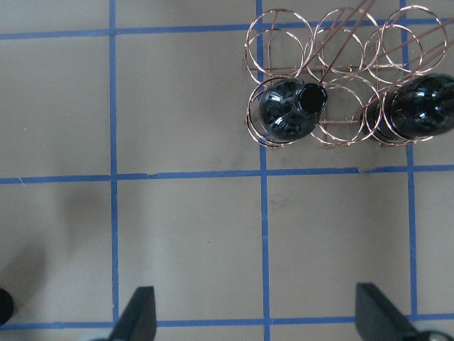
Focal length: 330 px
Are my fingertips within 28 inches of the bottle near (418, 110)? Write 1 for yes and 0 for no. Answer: 1
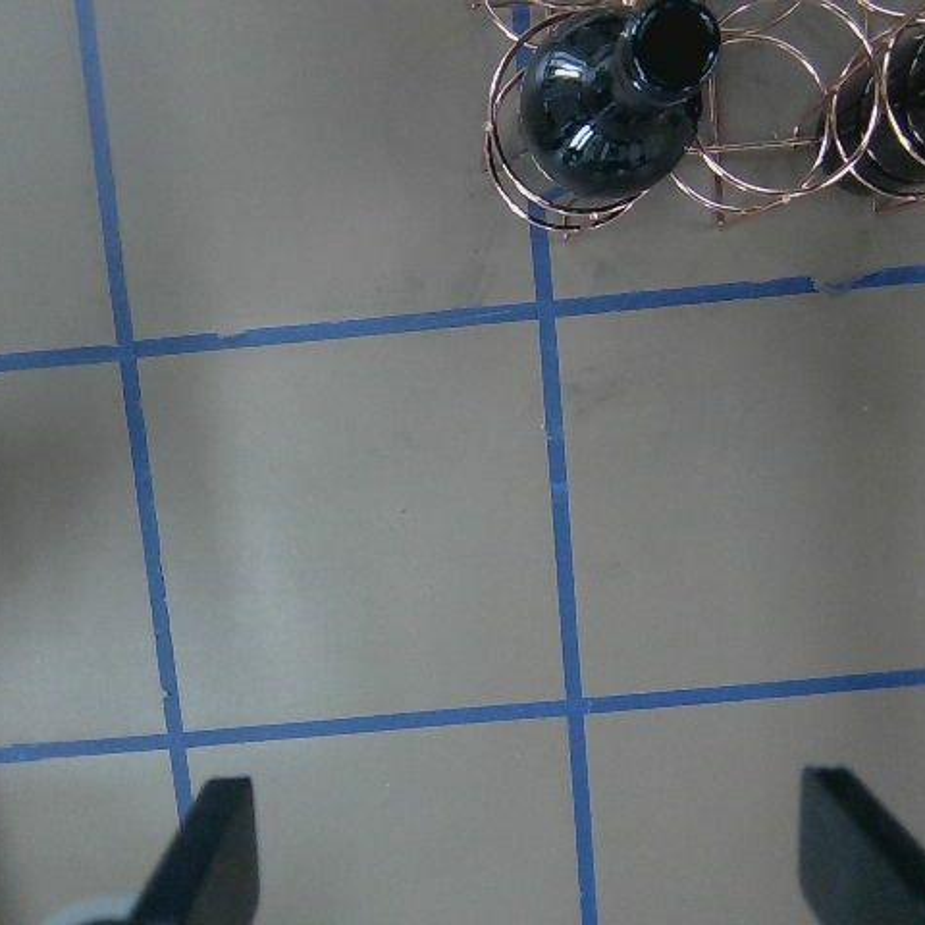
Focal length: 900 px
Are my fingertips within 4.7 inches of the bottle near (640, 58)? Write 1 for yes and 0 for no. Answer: 0
